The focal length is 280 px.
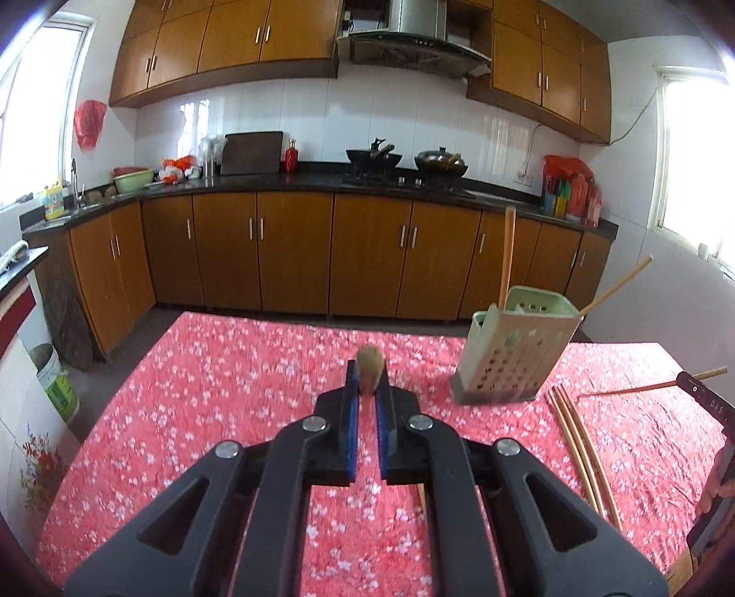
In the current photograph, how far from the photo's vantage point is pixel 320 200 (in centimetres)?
129.7

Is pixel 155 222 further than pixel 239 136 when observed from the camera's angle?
No

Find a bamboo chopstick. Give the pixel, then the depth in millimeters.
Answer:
(370,364), 106 millimeters

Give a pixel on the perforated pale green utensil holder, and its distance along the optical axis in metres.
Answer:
(515, 354), 0.296 metres

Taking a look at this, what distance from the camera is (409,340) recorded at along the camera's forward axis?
455 mm

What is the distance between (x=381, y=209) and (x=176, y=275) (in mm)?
1259

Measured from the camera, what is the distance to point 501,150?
1.712 metres

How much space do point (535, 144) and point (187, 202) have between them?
7.977 feet

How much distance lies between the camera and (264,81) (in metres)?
1.409

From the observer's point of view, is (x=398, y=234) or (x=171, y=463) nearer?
(x=171, y=463)

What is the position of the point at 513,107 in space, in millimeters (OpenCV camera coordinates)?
(1025, -1342, 1427)

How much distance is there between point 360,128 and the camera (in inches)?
64.15

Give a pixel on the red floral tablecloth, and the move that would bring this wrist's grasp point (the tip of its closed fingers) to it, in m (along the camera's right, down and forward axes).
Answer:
[221,404], offset (-0.175, 0.091, 0.161)

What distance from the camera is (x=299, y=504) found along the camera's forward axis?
5.0 centimetres

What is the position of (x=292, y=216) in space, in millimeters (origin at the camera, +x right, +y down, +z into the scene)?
(-365, -411, 1326)

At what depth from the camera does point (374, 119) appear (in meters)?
1.605

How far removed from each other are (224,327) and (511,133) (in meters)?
2.216

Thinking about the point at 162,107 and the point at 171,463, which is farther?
the point at 162,107

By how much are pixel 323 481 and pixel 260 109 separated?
210.3cm

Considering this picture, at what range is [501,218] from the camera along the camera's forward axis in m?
1.383
